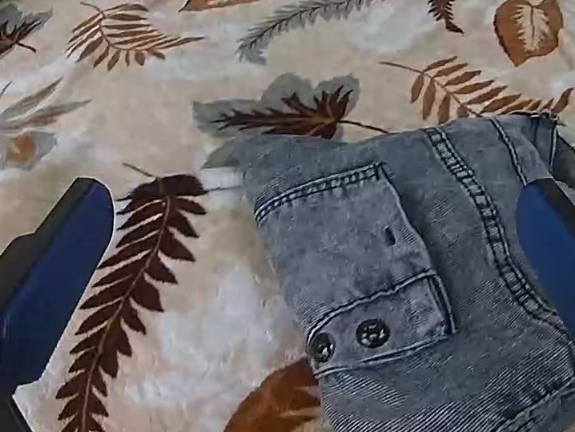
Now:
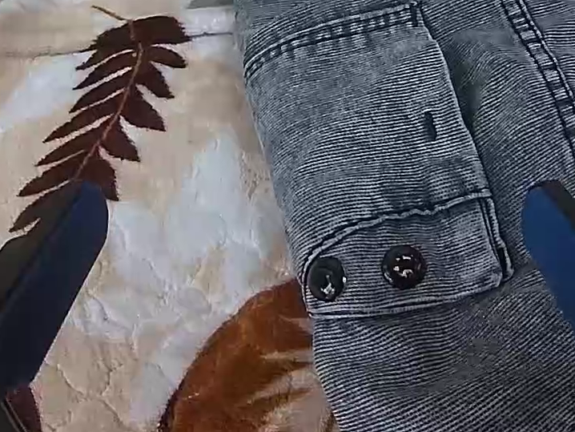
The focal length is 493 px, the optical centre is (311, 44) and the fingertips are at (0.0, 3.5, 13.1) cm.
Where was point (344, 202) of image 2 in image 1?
[329, 296]
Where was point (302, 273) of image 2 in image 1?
[306, 348]
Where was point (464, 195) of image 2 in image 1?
[415, 275]
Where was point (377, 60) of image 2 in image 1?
[351, 204]
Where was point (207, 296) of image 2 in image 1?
[236, 374]
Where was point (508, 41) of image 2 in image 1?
[447, 180]
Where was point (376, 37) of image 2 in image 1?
[350, 189]
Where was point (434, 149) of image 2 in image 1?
[393, 250]
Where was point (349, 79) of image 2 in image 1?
[331, 218]
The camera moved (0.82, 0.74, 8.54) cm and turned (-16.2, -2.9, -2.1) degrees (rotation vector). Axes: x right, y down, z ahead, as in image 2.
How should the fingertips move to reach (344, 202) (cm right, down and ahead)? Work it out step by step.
Match in image 1: (329, 296)
Lens distortion: too large to triangulate
Depth by eye ≈ 15.6 cm
Right of the camera ≈ 1.1 cm
Down from the camera ≈ 5.2 cm
From the fingertips = (right, down, depth) - fingertips = (1.1, 5.2, 15.6) - (0.0, 3.5, 13.1) = (1.1, 1.7, 2.5) cm
Between the fingers? no
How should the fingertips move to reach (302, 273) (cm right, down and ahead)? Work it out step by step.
Match in image 1: (306, 348)
Lens distortion: too large to triangulate
Depth by eye ≈ 14.9 cm
Right of the camera ≈ -0.3 cm
Down from the camera ≈ 7.5 cm
From the fingertips = (right, down, depth) - fingertips = (-0.3, 7.5, 14.9) - (0.0, 3.5, 13.1) = (-0.3, 4.0, 1.8) cm
Between the fingers? no
